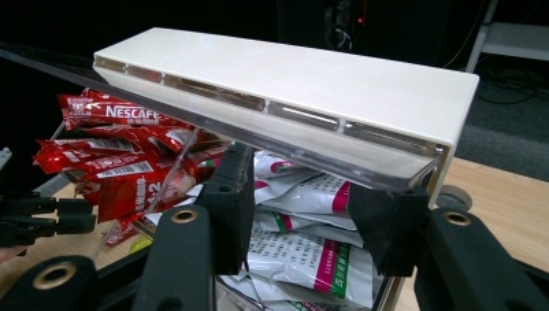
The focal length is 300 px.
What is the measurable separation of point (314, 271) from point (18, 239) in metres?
0.346

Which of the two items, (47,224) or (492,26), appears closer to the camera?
(47,224)

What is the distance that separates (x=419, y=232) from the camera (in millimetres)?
74

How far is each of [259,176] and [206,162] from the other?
4.6cm

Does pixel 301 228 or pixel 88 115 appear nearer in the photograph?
pixel 301 228

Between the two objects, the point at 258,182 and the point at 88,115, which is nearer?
the point at 258,182

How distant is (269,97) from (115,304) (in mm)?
122

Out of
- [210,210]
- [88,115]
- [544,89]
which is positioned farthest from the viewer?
[544,89]

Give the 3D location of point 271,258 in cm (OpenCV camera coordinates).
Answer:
(-0.1, 4.8, 13.9)

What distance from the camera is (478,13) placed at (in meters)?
1.553

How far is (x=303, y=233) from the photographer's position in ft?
0.529

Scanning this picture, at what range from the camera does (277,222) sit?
0.159 meters

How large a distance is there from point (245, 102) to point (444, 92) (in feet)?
0.340

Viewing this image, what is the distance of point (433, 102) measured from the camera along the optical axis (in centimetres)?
13.8

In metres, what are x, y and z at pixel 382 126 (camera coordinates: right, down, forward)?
(0.047, -0.013, 0.130)

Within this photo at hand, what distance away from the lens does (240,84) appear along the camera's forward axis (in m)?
0.175

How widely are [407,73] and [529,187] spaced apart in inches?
14.42

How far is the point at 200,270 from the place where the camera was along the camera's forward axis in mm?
55

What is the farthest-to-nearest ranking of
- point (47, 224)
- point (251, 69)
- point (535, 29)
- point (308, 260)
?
1. point (535, 29)
2. point (47, 224)
3. point (251, 69)
4. point (308, 260)

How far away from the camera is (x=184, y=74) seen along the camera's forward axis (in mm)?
194

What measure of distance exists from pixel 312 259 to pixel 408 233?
72 mm

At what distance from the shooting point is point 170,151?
0.637 feet

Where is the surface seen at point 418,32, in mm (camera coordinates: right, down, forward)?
(726, -622, 1489)
